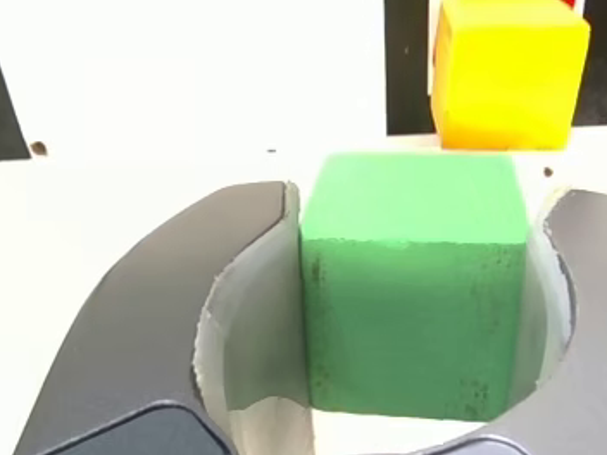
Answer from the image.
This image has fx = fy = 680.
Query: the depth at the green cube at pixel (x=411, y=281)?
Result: around 10.3cm
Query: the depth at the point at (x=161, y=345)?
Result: around 8.1cm
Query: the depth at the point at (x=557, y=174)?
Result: around 31.0cm
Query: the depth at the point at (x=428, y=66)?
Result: around 28.9cm
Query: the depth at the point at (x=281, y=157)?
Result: around 31.4cm
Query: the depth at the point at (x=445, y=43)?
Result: around 22.5cm
